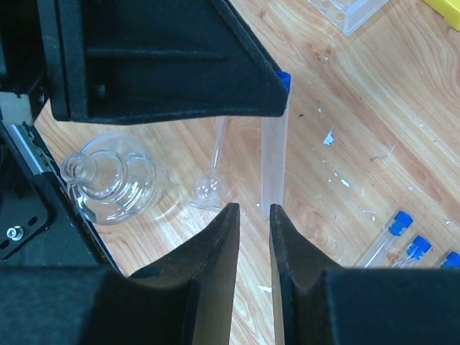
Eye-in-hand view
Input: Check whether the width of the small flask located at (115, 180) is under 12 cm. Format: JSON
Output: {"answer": true}
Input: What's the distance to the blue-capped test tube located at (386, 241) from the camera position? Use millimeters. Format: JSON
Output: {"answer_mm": 271}
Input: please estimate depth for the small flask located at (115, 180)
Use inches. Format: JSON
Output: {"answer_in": 10.0}
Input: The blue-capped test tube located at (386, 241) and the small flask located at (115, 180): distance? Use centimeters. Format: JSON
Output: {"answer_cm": 22.2}
